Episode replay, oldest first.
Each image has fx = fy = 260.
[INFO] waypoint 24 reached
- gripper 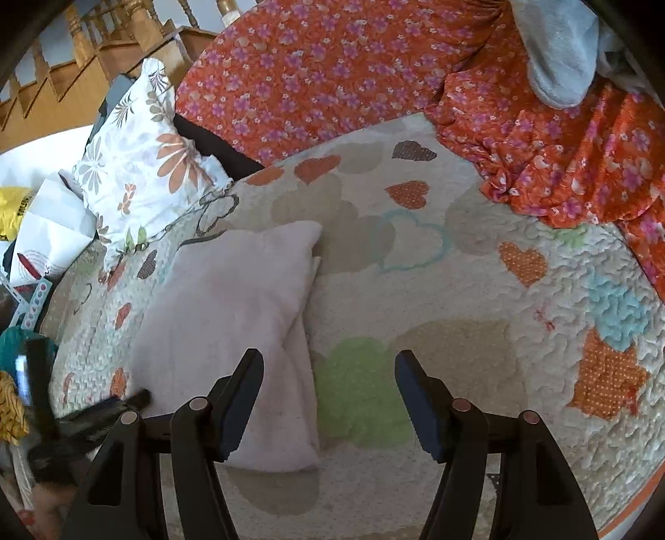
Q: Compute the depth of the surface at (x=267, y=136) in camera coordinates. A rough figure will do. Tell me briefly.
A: About 49 centimeters.
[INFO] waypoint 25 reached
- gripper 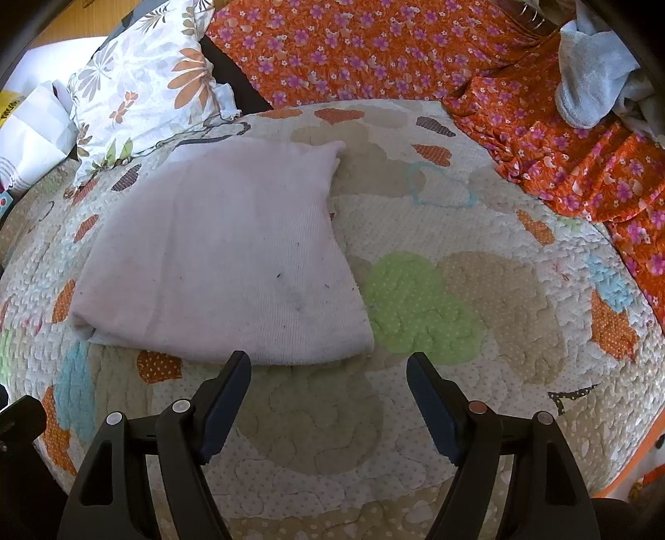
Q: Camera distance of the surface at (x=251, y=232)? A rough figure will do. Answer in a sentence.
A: It's 16 centimeters away.
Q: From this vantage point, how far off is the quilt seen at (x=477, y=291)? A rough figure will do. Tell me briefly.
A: Maybe 17 centimeters.
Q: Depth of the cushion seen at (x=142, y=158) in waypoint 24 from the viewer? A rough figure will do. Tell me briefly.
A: Somewhere near 39 centimeters.
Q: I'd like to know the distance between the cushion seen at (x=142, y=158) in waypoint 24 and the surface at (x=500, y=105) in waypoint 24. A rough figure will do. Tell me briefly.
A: Estimated: 71 centimeters.
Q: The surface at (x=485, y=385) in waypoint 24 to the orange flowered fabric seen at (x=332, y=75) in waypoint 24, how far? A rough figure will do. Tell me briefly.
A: Close to 56 centimeters.
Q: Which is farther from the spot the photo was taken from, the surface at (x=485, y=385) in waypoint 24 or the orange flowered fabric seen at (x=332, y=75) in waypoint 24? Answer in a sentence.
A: The orange flowered fabric seen at (x=332, y=75) in waypoint 24 is the farther one.
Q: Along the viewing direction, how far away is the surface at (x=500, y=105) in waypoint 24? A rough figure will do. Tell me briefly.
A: Somewhere near 28 centimeters.
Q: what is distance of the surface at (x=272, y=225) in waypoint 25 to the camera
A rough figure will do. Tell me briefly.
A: Estimated at 17 centimeters.
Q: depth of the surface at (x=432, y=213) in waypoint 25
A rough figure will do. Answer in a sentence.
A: That's 23 centimeters.
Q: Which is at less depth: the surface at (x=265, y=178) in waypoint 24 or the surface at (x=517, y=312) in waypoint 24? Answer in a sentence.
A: The surface at (x=517, y=312) in waypoint 24 is the nearer one.
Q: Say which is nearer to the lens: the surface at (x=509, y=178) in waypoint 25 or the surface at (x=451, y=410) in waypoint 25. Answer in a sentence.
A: Pretty sure it's the surface at (x=451, y=410) in waypoint 25.
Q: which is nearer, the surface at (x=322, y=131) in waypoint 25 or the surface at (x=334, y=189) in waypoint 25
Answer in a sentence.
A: Pretty sure it's the surface at (x=334, y=189) in waypoint 25.
